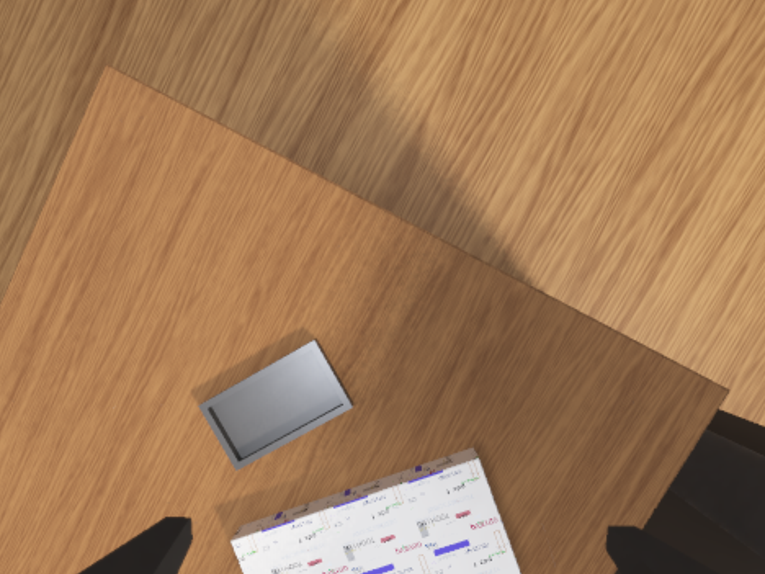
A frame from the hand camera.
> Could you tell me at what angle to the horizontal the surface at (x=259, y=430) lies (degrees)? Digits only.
0
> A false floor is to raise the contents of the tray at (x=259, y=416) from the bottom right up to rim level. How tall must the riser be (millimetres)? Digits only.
10
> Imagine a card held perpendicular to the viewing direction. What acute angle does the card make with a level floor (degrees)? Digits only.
1
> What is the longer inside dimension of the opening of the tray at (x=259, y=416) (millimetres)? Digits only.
94
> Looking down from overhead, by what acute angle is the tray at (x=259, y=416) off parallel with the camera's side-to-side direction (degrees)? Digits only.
30
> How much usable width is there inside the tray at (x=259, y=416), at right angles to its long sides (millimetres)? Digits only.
48
